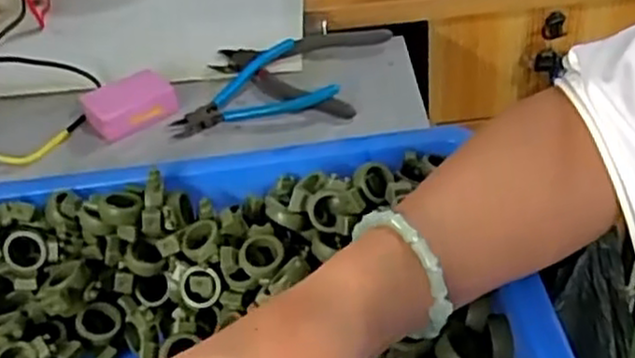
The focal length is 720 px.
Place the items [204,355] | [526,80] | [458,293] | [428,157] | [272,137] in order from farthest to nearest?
[526,80] → [272,137] → [428,157] → [458,293] → [204,355]

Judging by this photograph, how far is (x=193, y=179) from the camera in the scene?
0.473 meters

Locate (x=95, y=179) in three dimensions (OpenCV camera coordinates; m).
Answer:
(-0.146, 0.001, 0.479)

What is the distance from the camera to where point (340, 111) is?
0.650m

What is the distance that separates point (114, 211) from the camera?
1.448 feet

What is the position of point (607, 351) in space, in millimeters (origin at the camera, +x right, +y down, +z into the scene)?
(372, 222, 911)

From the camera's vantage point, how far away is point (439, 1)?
0.812 m

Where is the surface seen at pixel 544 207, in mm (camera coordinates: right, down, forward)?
(113, 14, 354)

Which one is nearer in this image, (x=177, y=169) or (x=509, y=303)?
(x=509, y=303)

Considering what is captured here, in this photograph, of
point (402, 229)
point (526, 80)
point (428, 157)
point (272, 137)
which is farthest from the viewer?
point (526, 80)

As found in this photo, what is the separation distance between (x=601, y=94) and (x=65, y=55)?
61.9 centimetres

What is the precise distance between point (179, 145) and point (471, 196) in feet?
1.198

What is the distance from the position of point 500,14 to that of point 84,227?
1.832ft

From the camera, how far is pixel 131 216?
0.445m

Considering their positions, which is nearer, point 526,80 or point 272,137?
point 272,137

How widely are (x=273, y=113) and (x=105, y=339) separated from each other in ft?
0.902

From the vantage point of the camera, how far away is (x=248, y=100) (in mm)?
683

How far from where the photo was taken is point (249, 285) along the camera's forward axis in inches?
17.04

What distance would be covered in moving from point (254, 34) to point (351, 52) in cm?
14.4

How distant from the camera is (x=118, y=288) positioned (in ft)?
1.488

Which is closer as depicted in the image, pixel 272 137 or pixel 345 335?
pixel 345 335

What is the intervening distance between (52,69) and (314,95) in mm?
272

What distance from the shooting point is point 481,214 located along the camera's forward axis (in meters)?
0.338
